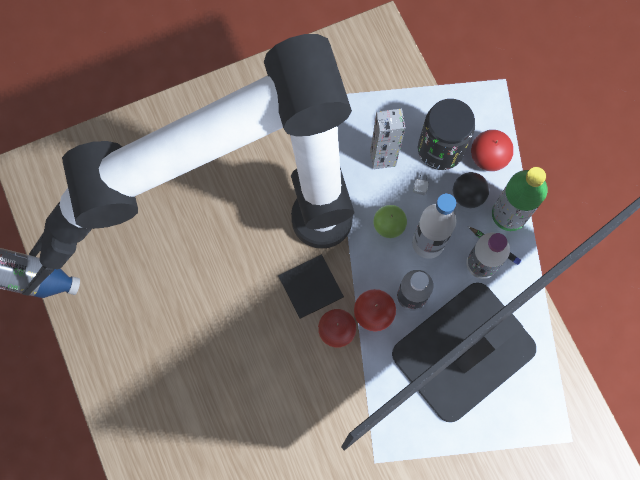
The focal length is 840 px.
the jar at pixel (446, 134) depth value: 4.8 feet
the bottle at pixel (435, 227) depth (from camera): 4.6 feet
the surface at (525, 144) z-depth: 7.9 feet
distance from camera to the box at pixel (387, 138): 4.8 feet
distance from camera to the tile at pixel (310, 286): 5.0 feet
